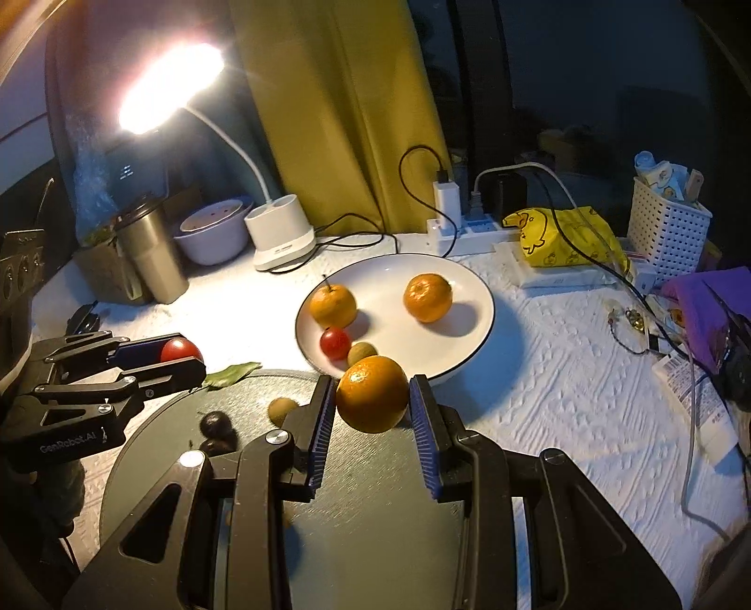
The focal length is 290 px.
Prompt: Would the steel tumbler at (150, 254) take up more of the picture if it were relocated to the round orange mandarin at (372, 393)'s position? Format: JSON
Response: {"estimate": "yes"}

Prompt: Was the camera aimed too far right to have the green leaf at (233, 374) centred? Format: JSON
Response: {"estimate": "yes"}

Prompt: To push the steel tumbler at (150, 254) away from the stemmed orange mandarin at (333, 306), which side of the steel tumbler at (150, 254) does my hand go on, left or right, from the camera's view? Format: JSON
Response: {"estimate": "right"}

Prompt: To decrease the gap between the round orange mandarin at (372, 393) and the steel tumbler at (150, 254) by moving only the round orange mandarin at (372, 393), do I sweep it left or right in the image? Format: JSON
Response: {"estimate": "left"}

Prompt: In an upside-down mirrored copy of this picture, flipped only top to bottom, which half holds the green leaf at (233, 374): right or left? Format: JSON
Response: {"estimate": "left"}

